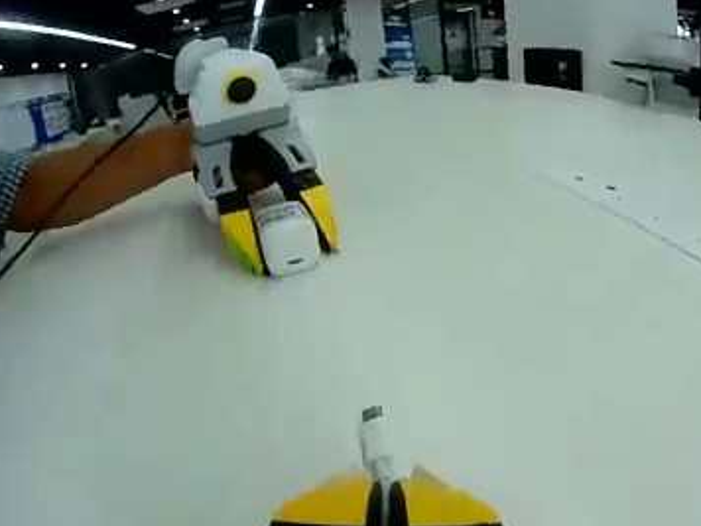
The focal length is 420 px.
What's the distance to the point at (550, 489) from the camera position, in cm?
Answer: 11.6 cm.
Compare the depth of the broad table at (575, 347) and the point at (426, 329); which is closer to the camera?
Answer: The broad table at (575, 347).
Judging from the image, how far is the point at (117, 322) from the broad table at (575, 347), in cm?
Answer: 28.5 cm.
